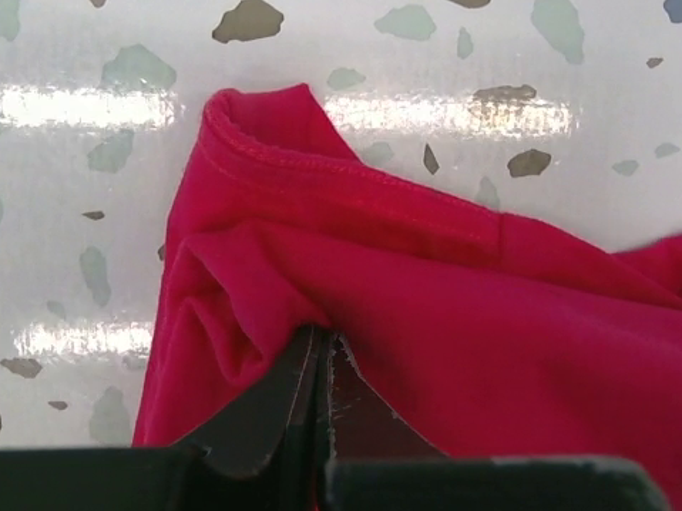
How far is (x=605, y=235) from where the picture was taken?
0.179 m

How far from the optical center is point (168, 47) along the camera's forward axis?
0.151 m

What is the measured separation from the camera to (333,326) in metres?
0.143

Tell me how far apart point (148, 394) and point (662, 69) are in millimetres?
183

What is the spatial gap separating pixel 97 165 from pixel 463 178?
10.7 centimetres

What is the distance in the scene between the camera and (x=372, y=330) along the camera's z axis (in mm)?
145

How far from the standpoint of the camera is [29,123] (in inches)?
5.97

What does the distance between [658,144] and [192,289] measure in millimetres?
150

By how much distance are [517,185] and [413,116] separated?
0.130 feet

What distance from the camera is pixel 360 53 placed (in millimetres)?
157

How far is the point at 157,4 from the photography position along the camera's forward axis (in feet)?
0.487

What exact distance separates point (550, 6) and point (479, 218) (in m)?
0.066

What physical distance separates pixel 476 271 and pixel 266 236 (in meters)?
0.061

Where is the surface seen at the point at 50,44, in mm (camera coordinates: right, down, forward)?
(-78, -56, 148)

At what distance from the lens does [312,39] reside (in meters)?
0.155

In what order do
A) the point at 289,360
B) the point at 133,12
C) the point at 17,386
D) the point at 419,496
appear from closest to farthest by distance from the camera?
the point at 419,496
the point at 289,360
the point at 133,12
the point at 17,386

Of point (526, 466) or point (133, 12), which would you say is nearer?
point (526, 466)

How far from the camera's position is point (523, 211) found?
0.569 feet

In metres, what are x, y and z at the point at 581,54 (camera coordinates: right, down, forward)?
(0.073, -0.061, 0.164)

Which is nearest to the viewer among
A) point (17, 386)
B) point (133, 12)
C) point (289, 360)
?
point (289, 360)

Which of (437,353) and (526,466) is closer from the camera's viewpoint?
(526,466)

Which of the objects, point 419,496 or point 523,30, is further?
point 523,30

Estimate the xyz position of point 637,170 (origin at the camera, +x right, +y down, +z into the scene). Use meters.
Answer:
(0.095, -0.027, 0.175)
